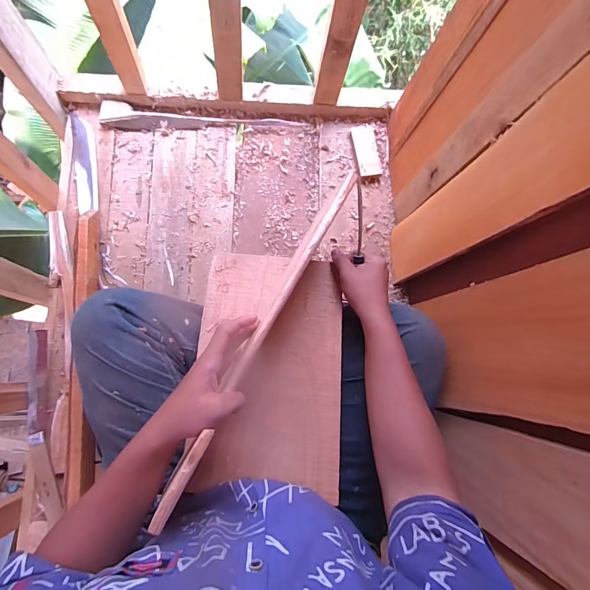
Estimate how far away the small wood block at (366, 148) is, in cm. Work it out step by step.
Edges: (360, 125), (372, 177)
Real size ≈ 11.5 cm
Size in pixels = sqrt((372 - 360)^2 + (177 - 125)^2) = 53 px
Focal length ≈ 350 px
Distance = focal length * real size / size in pixels = 350 * 11.5 / 53 = 75.9 cm
